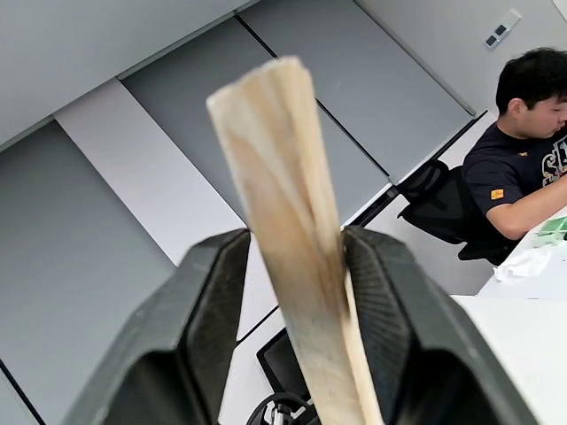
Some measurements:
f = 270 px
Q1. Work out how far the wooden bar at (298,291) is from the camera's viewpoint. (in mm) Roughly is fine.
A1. 93 mm

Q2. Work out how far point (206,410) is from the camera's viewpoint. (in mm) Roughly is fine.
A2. 62 mm

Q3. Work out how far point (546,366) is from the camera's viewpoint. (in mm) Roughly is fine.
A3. 411 mm

